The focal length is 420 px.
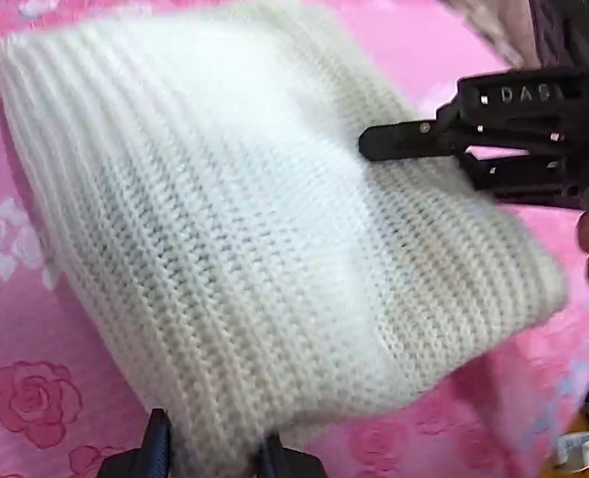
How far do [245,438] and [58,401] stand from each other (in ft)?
0.324

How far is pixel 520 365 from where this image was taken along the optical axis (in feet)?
0.871

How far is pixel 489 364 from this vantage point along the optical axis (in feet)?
0.830

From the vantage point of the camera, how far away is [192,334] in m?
0.117

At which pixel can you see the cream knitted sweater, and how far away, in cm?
(265, 223), 14.5 cm

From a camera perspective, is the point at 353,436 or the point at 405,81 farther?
the point at 405,81

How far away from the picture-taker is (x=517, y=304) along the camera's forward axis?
18.7 cm

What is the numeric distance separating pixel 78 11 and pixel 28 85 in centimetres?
21.1

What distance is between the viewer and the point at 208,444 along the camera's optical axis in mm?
103

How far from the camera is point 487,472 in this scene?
0.209m

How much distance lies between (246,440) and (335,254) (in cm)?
7.7

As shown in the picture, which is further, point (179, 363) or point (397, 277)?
point (397, 277)

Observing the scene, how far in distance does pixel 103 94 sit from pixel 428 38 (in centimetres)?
53.2

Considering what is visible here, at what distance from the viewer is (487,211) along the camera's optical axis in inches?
7.98

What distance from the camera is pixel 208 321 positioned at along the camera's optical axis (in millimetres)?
118

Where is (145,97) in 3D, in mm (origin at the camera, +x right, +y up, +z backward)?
(-59, 61, -161)

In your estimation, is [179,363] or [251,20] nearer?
[179,363]

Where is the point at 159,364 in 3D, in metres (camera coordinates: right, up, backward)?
(-0.039, -0.037, -0.115)
